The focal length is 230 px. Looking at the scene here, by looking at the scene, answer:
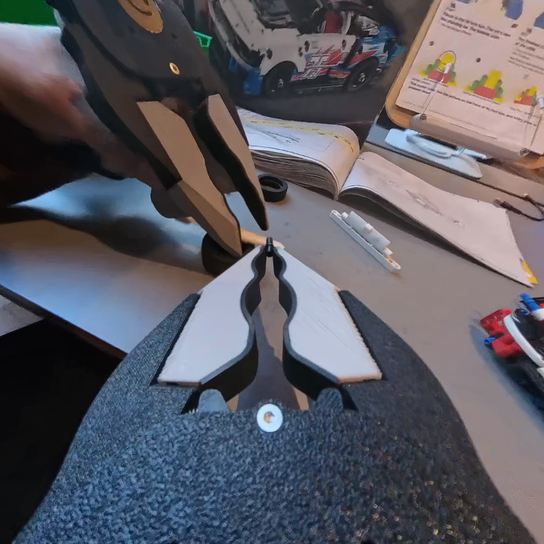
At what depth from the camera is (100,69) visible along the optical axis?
105mm

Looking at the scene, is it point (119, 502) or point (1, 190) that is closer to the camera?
point (119, 502)

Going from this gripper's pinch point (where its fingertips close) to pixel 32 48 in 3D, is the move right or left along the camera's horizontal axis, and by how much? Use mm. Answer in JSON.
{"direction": "left", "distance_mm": 128}

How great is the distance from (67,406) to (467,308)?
1.293 feet

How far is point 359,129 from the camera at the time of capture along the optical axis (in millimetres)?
429

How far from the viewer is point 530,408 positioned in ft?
0.552

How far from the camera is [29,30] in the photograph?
12.4cm

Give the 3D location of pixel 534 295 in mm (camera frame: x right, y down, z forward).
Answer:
(301, 27, 261)

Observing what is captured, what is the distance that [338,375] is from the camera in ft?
0.212

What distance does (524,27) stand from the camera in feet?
1.253

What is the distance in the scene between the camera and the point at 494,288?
25.6 centimetres

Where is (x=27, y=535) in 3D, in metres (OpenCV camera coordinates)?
(-0.042, 0.045, 0.039)

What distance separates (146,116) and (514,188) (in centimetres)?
73.1

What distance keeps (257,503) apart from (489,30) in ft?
2.242

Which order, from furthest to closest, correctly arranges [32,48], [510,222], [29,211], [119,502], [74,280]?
[510,222] → [29,211] → [74,280] → [32,48] → [119,502]

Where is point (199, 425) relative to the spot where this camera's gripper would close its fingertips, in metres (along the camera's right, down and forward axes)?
(-0.015, 0.048, -0.103)

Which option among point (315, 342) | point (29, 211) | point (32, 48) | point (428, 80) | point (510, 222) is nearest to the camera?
point (315, 342)

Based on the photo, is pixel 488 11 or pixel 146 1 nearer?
pixel 146 1

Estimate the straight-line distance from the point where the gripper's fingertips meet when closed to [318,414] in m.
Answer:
0.111

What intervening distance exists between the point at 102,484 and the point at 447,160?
72.3 cm

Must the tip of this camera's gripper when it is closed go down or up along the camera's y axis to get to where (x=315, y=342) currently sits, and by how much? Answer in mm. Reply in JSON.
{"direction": "down", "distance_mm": 37}

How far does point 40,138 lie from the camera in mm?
152

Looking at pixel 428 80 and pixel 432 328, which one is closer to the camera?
pixel 432 328

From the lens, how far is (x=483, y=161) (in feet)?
2.222

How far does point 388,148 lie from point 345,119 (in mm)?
154

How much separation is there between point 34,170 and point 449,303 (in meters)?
0.367

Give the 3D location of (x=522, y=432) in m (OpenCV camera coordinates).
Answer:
(0.170, 0.109, 0.156)
